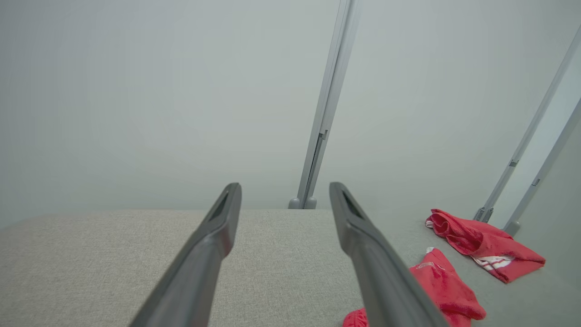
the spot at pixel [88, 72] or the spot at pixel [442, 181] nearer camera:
spot at pixel [88, 72]
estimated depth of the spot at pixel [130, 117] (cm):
59.1
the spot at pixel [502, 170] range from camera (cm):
108.9
